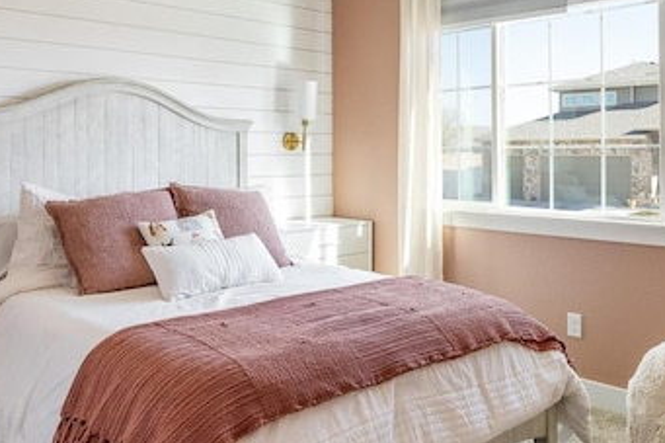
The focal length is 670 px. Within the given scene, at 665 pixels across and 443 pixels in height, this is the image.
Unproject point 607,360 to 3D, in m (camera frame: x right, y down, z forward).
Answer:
(1.31, 0.65, 3.21)

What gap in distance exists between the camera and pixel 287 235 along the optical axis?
372 centimetres

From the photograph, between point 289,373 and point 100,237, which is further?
point 100,237

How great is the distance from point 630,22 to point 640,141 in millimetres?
580

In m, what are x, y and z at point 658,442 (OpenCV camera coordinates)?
(1.01, 0.68, 2.11)

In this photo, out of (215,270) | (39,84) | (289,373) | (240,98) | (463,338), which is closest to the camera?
(289,373)

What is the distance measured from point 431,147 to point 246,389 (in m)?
2.40

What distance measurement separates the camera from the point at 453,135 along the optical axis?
12.7ft

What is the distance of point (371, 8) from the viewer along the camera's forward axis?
412cm

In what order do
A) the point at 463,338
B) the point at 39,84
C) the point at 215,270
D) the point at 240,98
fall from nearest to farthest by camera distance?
the point at 463,338
the point at 215,270
the point at 39,84
the point at 240,98

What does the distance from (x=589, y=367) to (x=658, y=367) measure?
113 centimetres

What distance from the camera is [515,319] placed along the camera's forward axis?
2.32m

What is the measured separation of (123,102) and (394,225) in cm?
172

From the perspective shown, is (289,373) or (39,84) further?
(39,84)

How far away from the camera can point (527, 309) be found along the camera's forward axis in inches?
137

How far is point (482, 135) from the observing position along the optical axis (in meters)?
3.75

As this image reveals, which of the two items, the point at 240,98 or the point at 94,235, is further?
the point at 240,98

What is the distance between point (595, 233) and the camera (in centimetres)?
319

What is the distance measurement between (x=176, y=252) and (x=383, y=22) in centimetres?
218

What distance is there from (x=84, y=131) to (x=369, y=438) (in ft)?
7.28

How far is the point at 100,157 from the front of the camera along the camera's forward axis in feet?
11.0

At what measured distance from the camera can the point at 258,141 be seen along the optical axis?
13.4ft

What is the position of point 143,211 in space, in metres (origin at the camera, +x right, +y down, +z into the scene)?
(-0.80, -0.05, 2.86)
